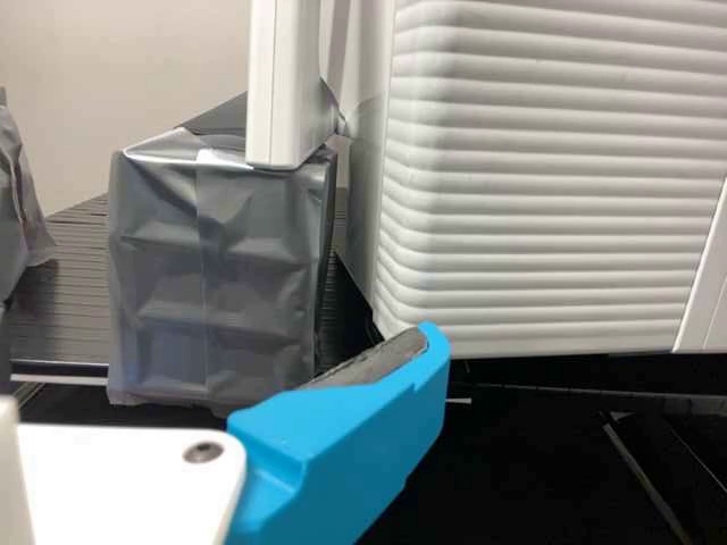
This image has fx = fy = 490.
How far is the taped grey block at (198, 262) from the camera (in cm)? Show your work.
Real size ~ 8.9 cm
Endpoints: (109, 254), (322, 275)
Apparent size = sqrt((322 - 109)**2 + (275 - 254)**2) = 214 px
Depth = focal length * real size / apparent size = 490 * 8.9 / 214 = 20.4 cm
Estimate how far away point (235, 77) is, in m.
0.70
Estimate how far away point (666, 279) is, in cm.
20.4
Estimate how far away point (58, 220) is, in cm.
50.7
